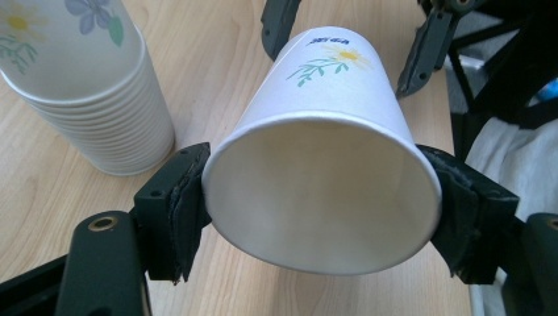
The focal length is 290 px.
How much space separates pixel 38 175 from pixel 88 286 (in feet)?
0.747

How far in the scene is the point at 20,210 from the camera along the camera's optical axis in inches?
8.09

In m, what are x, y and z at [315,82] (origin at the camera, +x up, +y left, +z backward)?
(0.019, -0.010, -0.073)

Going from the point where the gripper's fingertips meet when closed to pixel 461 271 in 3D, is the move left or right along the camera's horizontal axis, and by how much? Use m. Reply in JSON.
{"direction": "right", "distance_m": 0.034}

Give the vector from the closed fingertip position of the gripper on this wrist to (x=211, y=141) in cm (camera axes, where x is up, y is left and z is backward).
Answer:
(2.1, 6.9, -13.7)

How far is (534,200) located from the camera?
0.243 meters

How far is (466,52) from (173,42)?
1.247 m

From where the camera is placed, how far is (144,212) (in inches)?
2.58

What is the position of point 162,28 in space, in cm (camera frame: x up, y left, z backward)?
(13.8, 12.3, -30.3)

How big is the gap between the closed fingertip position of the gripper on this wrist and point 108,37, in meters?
0.113

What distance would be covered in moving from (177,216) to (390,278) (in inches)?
7.87

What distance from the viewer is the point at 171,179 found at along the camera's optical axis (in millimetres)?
72

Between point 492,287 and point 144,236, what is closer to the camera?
point 144,236

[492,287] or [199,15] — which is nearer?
[492,287]

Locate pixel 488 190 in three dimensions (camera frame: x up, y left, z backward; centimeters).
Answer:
(-0.7, -4.8, -6.3)

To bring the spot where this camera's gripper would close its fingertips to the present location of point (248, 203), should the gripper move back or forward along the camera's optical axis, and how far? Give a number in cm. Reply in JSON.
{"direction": "back", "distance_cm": 1.9}

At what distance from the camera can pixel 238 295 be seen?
19.8 centimetres

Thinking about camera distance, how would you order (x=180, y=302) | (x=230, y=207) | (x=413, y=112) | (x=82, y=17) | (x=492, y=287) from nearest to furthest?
1. (x=230, y=207)
2. (x=82, y=17)
3. (x=180, y=302)
4. (x=492, y=287)
5. (x=413, y=112)

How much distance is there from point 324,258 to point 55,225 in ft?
0.684

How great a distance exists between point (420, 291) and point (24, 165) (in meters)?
0.320

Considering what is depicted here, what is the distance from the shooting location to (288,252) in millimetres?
92

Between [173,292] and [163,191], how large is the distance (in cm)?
15.9

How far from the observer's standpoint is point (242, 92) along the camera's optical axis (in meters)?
0.277

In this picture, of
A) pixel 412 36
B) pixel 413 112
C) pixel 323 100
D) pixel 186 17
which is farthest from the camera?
pixel 412 36

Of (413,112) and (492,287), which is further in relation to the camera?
(413,112)

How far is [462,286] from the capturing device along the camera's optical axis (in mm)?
220

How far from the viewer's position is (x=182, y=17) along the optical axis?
314 millimetres
